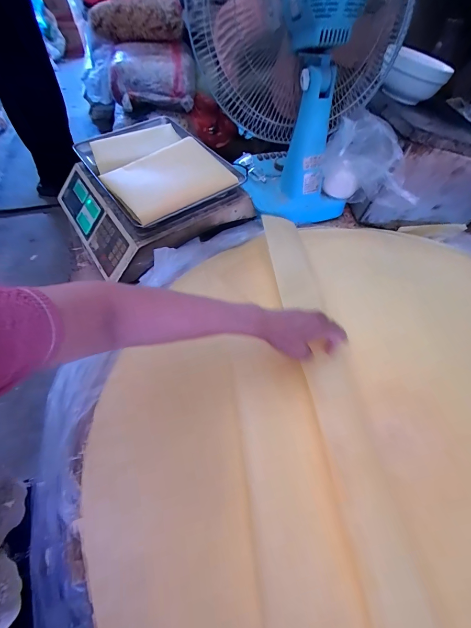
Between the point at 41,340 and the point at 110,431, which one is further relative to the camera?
the point at 110,431

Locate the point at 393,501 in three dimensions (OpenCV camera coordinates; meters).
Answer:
(0.193, 0.230, 0.363)

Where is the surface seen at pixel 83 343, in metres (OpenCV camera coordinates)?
(-0.162, 0.031, 0.316)

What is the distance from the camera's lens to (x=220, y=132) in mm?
1397

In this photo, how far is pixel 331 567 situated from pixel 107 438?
32.6 cm

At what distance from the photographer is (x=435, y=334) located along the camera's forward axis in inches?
21.12

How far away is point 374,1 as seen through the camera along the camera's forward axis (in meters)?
0.565

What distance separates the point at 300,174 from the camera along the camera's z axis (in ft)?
2.059

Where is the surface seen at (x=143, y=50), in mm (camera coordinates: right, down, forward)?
(-413, -1179, 1328)

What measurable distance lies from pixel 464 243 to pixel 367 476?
56.4 centimetres

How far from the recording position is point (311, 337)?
0.409 m

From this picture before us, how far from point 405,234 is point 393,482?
519 millimetres

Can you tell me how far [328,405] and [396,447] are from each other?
100 mm

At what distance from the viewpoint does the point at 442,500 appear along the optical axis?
36.3 cm

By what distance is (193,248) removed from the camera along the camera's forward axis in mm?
580

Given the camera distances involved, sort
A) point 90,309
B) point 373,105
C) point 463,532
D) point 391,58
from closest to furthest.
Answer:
point 90,309 → point 463,532 → point 391,58 → point 373,105

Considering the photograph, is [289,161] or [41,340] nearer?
[41,340]

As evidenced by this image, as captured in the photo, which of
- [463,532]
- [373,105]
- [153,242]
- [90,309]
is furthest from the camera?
[373,105]

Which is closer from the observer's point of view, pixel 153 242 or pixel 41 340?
pixel 41 340

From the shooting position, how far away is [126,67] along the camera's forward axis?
125.9cm

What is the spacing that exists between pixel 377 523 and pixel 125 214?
1.994 feet

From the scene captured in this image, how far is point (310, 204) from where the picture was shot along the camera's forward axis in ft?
2.193

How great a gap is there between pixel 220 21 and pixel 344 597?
909 millimetres
